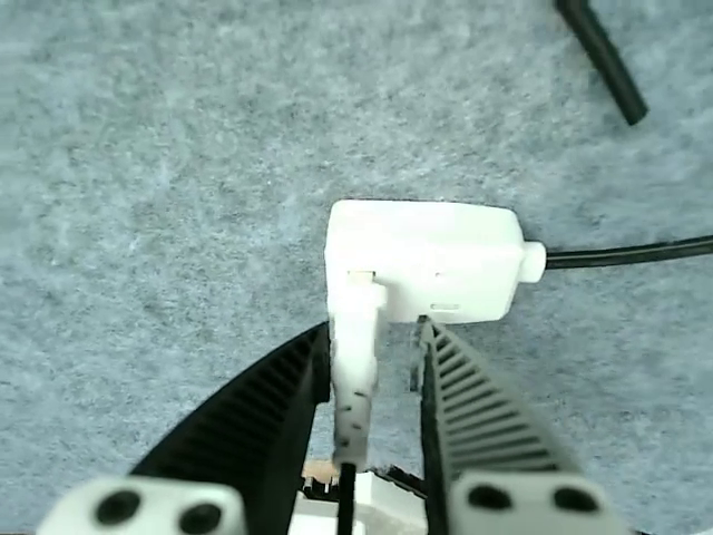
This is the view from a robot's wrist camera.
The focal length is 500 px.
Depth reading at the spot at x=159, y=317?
The depth is 17.3 cm.

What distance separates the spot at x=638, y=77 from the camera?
The depth is 10.4 cm.

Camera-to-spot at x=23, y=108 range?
12.0 cm from the camera.

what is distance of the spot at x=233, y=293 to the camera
Its depth is about 16.2 cm.

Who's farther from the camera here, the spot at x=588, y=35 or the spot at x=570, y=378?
Looks like the spot at x=570, y=378.

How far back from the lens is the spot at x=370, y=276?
The depth is 12.1 cm.

